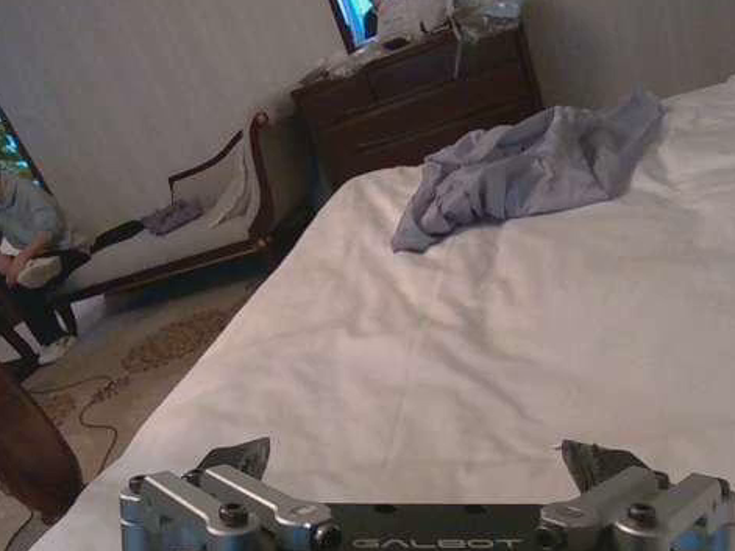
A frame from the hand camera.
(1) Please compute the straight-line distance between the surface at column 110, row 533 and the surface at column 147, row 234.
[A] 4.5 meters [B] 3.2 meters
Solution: [B]
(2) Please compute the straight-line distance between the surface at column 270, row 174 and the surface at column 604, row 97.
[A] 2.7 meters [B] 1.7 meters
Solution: [B]
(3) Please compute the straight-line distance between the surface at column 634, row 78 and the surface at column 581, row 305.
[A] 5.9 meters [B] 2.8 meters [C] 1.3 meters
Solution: [B]
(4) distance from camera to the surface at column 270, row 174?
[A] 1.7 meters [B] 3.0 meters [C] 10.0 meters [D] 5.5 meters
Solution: [B]
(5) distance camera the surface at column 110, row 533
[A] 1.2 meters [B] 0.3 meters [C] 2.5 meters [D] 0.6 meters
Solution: [D]
